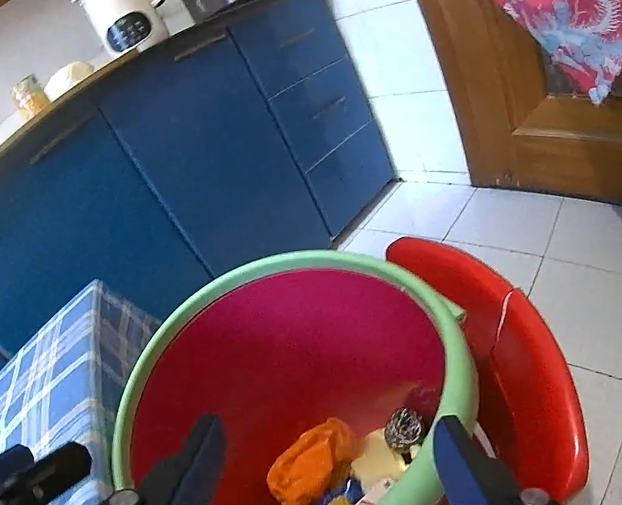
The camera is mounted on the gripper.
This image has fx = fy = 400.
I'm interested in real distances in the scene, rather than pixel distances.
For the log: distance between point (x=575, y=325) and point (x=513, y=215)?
The distance is about 43.6 centimeters.
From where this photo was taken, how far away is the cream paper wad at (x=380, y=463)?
Somewhere near 35.7 centimeters.
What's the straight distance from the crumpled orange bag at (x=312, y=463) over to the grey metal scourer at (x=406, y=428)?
They're about 10.3 centimeters apart.
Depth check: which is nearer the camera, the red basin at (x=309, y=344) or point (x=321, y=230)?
The red basin at (x=309, y=344) is in front.
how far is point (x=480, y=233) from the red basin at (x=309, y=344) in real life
I'd say 85.8 centimeters.
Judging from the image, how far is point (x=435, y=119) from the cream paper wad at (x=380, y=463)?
Best guess: 108.0 centimeters.
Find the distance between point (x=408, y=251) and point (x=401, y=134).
Just about 104.1 centimeters.
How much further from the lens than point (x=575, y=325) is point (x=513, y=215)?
34.9 centimeters behind.
